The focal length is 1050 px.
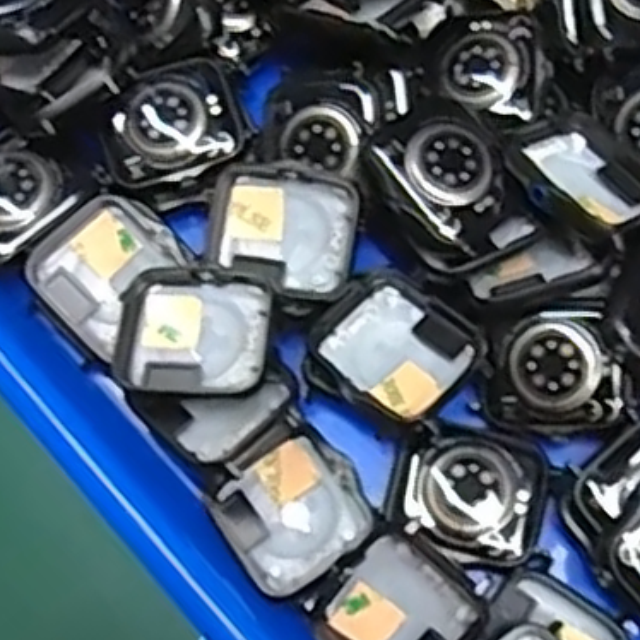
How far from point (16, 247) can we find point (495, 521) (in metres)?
0.157

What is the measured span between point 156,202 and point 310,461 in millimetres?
91

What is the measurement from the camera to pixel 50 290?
0.307 meters

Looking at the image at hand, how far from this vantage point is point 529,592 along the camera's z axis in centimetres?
27.8

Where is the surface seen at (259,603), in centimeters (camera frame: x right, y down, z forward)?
(-1.6, 7.6, 28.6)

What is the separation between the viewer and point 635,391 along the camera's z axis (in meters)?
0.281

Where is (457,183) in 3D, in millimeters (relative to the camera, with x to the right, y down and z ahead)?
(39, -38, 289)

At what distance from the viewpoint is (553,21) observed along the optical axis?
30.8cm

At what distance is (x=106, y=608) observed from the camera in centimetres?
29.6

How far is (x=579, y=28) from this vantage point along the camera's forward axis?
0.305 m

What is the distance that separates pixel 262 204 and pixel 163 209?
0.108ft

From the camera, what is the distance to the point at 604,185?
301mm

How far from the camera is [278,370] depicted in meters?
0.284

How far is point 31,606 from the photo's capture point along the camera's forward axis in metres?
0.300

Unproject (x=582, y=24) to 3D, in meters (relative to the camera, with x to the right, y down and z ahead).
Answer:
(0.078, -0.088, 0.304)

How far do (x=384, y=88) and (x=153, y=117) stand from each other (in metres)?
0.070

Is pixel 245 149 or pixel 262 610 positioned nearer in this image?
pixel 262 610

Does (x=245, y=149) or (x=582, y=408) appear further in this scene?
(x=245, y=149)

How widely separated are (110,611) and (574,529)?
12.9 cm

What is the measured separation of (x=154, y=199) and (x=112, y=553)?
104mm
